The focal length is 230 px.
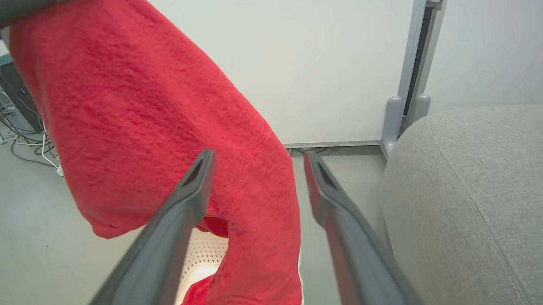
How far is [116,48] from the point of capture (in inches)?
4.47

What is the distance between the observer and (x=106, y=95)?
0.383ft

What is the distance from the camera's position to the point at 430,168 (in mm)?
344

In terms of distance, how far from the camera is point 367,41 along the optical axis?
60.0cm

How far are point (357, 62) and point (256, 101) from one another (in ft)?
1.052

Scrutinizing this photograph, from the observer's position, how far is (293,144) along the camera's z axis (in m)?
0.837

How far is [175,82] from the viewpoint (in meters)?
0.127

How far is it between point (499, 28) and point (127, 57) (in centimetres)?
80.9

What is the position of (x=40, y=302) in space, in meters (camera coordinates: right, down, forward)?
(-0.627, 0.411, 0.554)

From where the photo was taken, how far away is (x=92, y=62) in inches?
4.40

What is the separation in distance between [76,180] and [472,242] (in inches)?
14.24

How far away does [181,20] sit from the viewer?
60.8 centimetres

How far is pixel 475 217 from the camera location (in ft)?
0.838

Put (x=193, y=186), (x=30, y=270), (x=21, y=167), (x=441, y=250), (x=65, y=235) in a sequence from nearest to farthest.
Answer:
(x=193, y=186) < (x=441, y=250) < (x=30, y=270) < (x=65, y=235) < (x=21, y=167)

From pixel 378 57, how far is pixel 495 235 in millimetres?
526

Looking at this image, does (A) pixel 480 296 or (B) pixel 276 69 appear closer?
(A) pixel 480 296

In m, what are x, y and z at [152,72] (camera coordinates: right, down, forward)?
(-0.066, -0.044, 0.121)

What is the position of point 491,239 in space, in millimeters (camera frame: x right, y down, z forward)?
(225, 89, 231)

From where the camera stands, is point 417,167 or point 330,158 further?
point 330,158

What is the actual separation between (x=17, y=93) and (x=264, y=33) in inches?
62.34

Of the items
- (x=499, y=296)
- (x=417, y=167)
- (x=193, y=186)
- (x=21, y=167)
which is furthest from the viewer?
(x=21, y=167)

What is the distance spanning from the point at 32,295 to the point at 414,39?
49.62 inches

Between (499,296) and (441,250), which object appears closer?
(499,296)
